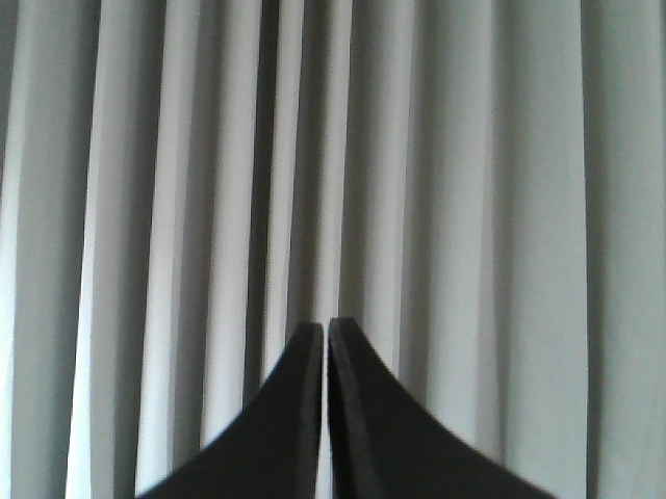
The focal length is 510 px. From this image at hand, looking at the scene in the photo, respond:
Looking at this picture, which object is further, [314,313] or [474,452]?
[314,313]

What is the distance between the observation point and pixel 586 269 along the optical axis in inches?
31.52

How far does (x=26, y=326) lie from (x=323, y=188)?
47.0cm

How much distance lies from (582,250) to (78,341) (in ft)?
2.48

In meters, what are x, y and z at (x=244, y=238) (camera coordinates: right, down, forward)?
(-0.135, 0.018, 0.768)

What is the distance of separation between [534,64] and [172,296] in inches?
25.97

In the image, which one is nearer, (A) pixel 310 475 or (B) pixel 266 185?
(A) pixel 310 475

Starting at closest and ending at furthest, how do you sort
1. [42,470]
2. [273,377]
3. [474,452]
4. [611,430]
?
1. [474,452]
2. [273,377]
3. [42,470]
4. [611,430]

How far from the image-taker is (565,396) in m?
0.79

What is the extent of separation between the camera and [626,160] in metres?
0.79

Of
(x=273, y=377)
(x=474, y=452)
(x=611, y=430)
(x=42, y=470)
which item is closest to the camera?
(x=474, y=452)

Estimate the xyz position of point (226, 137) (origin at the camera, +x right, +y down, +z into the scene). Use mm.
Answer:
(-164, -135, 778)

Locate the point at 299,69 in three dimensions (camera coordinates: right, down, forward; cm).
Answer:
(-5.3, -24.1, 78.2)

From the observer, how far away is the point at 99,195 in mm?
764

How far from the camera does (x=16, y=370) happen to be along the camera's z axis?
2.355 ft

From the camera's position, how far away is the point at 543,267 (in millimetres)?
793

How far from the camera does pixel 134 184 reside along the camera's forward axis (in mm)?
804

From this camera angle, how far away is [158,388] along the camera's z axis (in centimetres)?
74.5

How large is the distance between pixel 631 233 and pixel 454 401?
0.38m

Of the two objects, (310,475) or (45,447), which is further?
(45,447)

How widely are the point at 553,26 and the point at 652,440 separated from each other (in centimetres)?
65.1

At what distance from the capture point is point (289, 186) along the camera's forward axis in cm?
77.9
